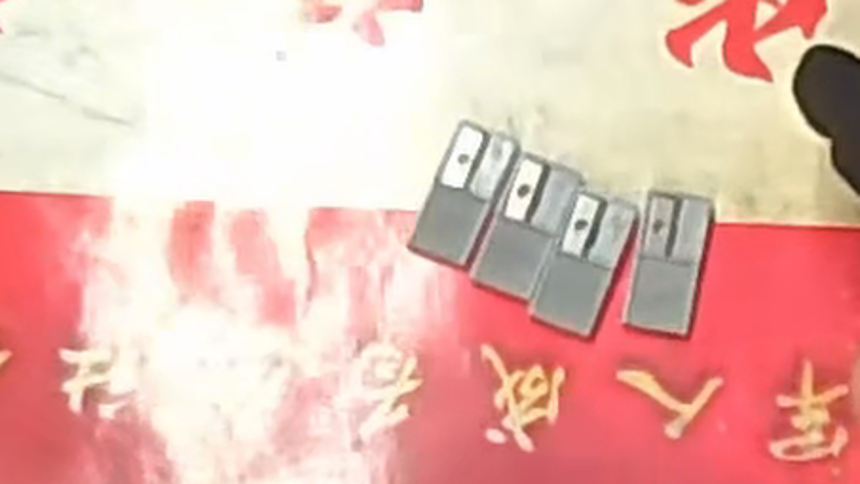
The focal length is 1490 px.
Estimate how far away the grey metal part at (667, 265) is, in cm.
29.3
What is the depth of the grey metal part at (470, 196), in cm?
29.7
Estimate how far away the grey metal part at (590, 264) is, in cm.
29.3
